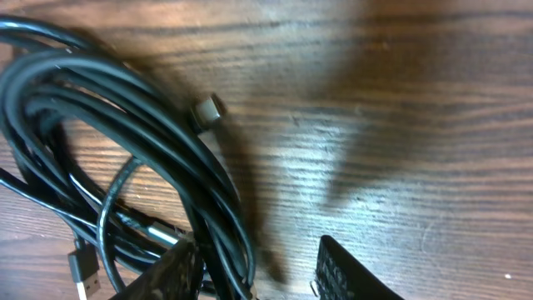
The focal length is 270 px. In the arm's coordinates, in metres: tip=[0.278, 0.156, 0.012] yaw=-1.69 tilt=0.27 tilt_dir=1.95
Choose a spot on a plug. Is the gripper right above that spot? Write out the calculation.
Plug: pixel (84, 267)
Where the gripper would land: (276, 204)
Gap right in the image ≈ -0.126 m
Gap up in the image ≈ -0.080 m
Image right, in the arm's axes = (cos(yaw), sin(yaw)) = (cos(-1.69), sin(-1.69)) = (-0.119, -0.993)
Image up, in the arm's axes = (-sin(yaw), cos(yaw)) = (0.993, -0.119)
Move = gap right · image right + gap up · image up = -0.126 · (-0.119, -0.993) + (-0.080) · (0.993, -0.119) = (-0.064, 0.135) m
Goal = tip + move = (0.278, 0.156) + (-0.064, 0.135) = (0.214, 0.291) m
Length of the move = √((-0.064)² + 0.135²) = 0.149 m
Lined up (within 0.02 m)? 0.149 ≥ 0.02, so no
